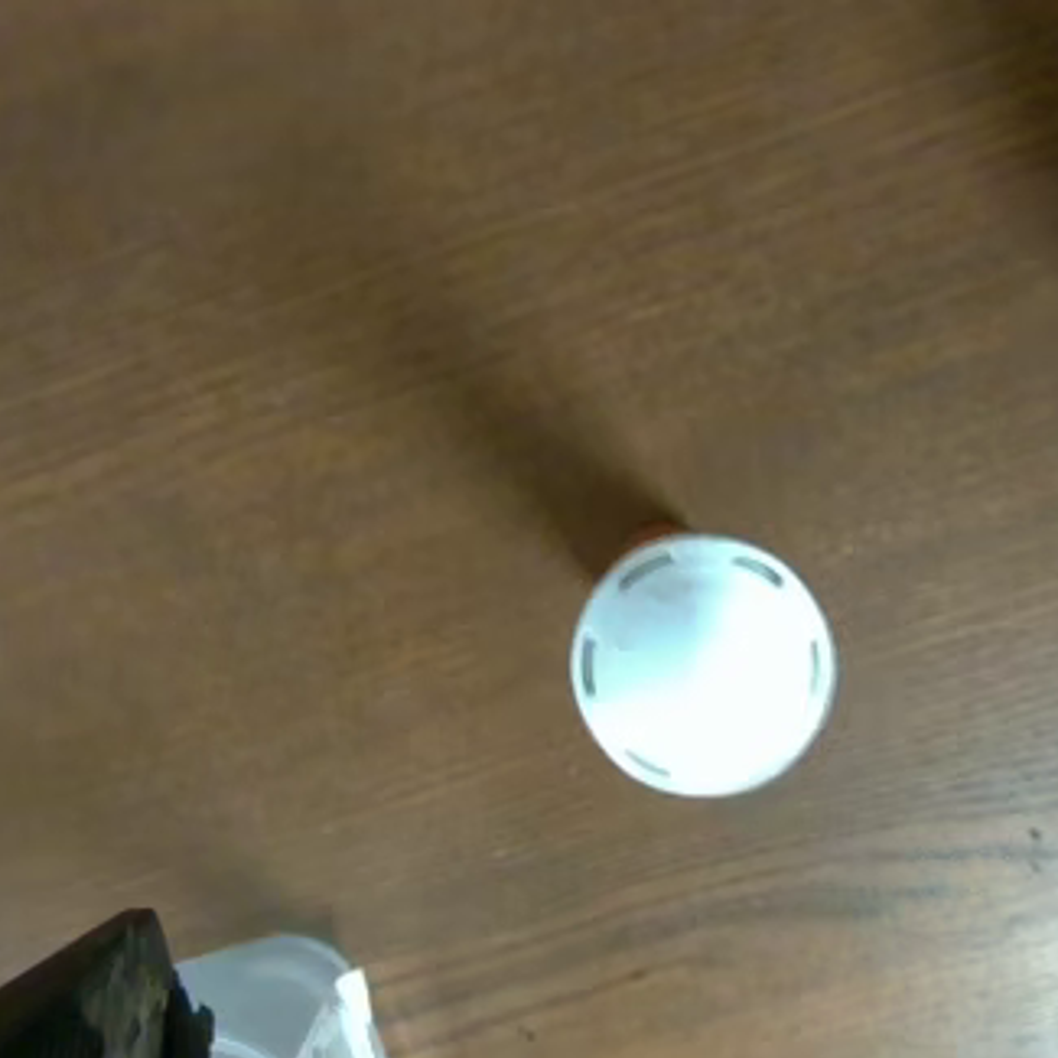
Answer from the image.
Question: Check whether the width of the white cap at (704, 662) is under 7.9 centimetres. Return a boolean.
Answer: true

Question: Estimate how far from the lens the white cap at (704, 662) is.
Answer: 14 centimetres

